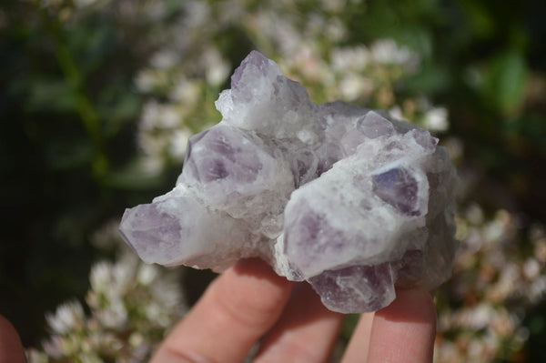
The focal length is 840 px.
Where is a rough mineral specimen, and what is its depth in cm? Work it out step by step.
Location: (306, 194)
Endpoints: (126, 210), (450, 216)
Size in pixels = √((450 - 126)² + (216 - 210)²) = 324 px
True size ≈ 8.4 cm
Distance = focal length × true size / size in pixels = 840 × 8.4 / 324 = 21.8 cm
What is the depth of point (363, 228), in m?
0.21
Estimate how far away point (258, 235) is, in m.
0.23
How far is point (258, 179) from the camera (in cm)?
21.4
